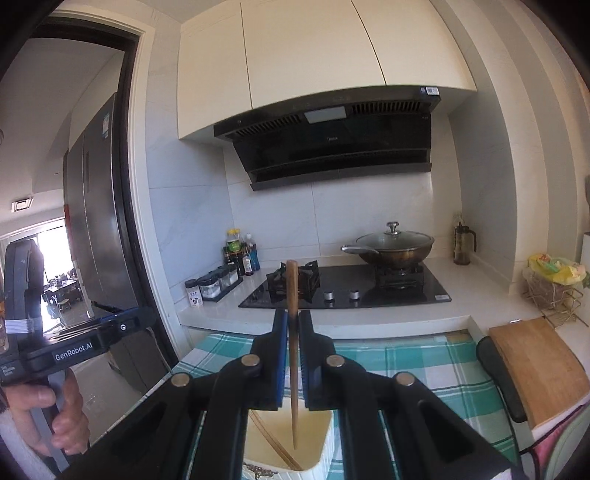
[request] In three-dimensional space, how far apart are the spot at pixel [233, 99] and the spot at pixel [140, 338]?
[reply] 116.7 cm
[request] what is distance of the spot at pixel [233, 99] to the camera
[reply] 72.4 cm
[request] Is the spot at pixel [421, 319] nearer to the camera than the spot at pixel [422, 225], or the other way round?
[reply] The spot at pixel [421, 319]
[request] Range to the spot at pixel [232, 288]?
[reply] 101.5 cm
